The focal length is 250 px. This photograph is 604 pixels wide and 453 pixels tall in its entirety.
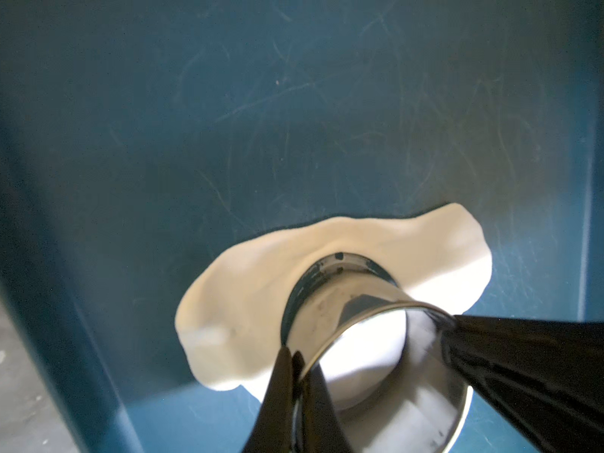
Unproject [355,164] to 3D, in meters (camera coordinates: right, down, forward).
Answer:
(0.021, -0.023, 0.100)

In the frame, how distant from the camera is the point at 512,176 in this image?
0.408 ft

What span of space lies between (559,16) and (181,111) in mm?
166

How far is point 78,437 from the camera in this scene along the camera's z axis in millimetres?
93

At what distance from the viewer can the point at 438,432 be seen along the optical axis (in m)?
0.106

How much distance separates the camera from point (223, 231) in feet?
0.302

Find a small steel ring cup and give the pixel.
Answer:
(355, 309)

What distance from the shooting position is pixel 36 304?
78 millimetres

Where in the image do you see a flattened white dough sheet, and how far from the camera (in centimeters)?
(254, 290), 10.2 centimeters

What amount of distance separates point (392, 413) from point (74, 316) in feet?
0.432

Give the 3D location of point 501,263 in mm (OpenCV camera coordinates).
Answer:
(103, 18, 135)

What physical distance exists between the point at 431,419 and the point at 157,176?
139mm

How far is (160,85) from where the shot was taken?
0.253 feet

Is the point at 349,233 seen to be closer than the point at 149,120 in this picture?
No

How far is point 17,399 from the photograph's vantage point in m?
0.088

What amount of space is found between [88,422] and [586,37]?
0.262 m

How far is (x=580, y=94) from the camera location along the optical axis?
4.99 inches

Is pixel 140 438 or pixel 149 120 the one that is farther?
pixel 140 438

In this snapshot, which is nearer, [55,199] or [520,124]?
[55,199]
